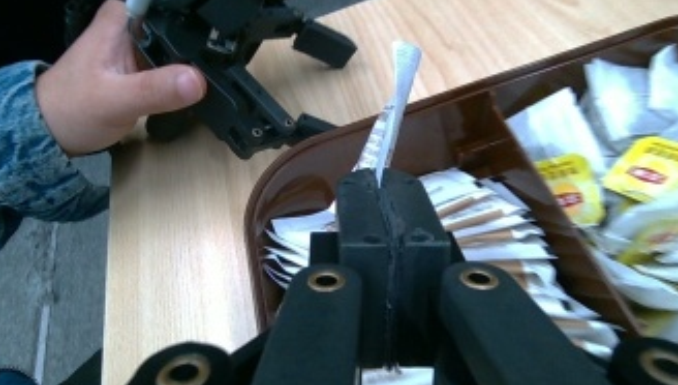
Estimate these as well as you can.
What's the camera's distance to pixel 290,106? Round it. Tell me briefly. Answer: In camera coordinates, pixel 290,106 has a depth of 13 inches.
Please report how much more distance separates the camera from pixel 166,230 than from pixel 548,87. Round it. Tell me briefly. Answer: Compared with pixel 548,87, pixel 166,230 is farther from the lens by 3 inches.
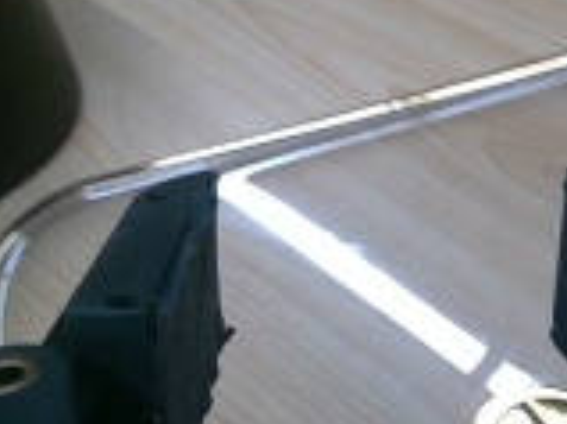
What's the camera's distance to pixel 411,37? Round it. Tell me briefly. Answer: In camera coordinates, pixel 411,37 has a depth of 11 inches.
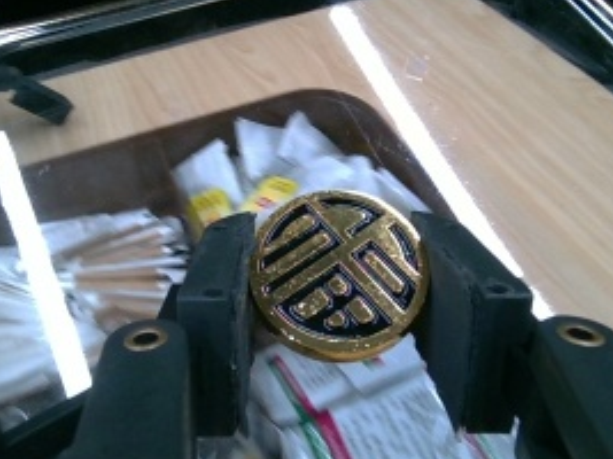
What's the camera's distance to pixel 233,288? Round it. Tell me briefly. Answer: In camera coordinates, pixel 233,288 has a depth of 3 inches.
